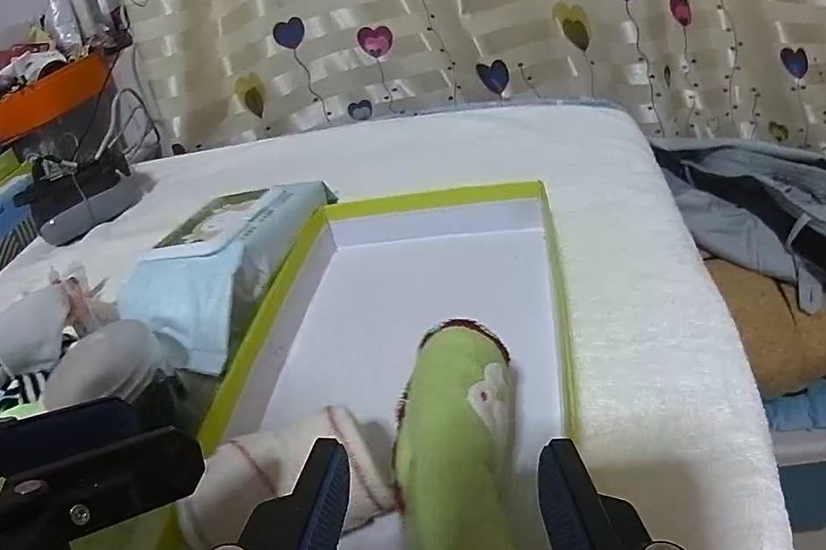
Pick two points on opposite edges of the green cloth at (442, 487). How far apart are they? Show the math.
Actual size ≈ 3.2 cm
Edges: (401, 491), (507, 483)
Apparent size = √((507 − 401)² + (491 − 483)²) = 106 px
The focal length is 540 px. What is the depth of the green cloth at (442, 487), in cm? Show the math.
Distance = focal length × actual size ÷ apparent size = 540 × 3.2 ÷ 106 = 16.3 cm
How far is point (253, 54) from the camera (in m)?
0.689
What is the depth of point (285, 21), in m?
0.662
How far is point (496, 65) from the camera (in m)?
0.668
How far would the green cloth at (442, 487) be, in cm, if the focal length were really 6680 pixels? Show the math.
Distance = focal length × actual size ÷ apparent size = 6680 × 3.2 ÷ 106 = 201.7 cm
